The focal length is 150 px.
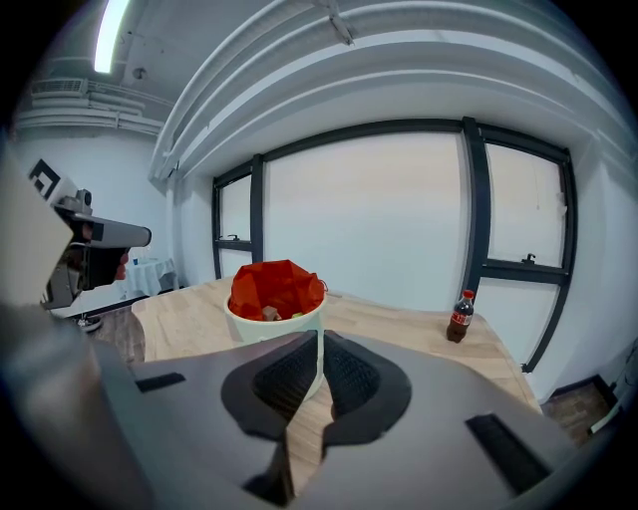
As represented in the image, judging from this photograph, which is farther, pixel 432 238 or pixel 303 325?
pixel 432 238

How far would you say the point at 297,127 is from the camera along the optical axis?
863mm

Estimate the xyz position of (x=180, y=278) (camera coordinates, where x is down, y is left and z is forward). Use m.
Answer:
(0.397, 2.572, 2.167)

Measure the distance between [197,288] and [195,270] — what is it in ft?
4.509

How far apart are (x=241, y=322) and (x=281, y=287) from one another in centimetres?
16.0

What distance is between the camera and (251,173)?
131.6 cm

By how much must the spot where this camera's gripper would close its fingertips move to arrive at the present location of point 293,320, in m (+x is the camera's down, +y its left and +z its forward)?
(0.029, 0.028, 0.079)

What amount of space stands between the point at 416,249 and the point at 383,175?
51.5 cm

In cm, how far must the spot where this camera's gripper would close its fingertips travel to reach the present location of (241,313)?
15.4

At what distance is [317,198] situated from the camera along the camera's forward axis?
1.102 m

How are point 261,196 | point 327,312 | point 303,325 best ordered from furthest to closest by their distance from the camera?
point 261,196 → point 327,312 → point 303,325

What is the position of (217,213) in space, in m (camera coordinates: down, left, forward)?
(-0.576, 1.371, 1.737)

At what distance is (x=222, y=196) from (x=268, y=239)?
1.030 m

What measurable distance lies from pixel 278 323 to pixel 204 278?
2.206 meters

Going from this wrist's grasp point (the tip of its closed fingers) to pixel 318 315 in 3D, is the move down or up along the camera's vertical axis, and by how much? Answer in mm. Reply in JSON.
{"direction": "down", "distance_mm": 33}

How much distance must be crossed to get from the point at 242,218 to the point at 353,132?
1.345 metres

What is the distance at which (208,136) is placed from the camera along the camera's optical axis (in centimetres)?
97.1

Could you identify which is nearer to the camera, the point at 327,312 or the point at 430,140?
the point at 327,312

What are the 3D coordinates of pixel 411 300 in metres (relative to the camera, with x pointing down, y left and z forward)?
(0.288, -0.598, 0.892)

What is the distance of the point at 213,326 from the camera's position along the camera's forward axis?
413 millimetres

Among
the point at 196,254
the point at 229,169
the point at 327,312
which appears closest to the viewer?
the point at 327,312

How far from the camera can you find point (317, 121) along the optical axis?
791mm

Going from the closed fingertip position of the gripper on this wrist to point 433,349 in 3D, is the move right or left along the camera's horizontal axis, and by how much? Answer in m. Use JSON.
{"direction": "right", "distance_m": 0.322}

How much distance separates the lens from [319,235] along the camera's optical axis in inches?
44.80

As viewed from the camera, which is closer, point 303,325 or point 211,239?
point 303,325

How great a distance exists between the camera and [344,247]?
1.058 metres

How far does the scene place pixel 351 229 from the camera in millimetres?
1017
